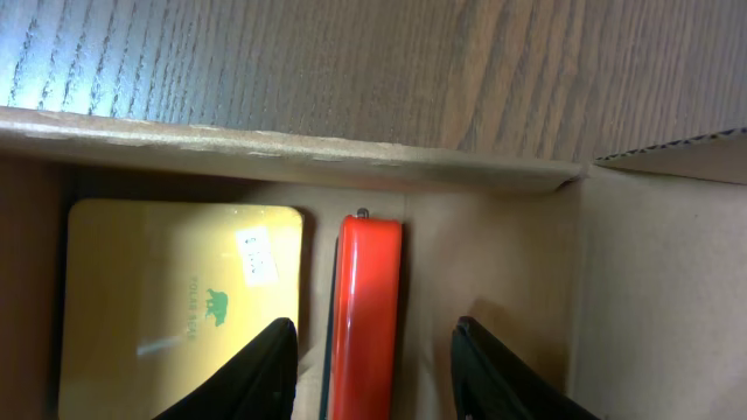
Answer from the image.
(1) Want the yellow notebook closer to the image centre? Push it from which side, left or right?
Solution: left
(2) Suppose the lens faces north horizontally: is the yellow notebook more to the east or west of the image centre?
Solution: west
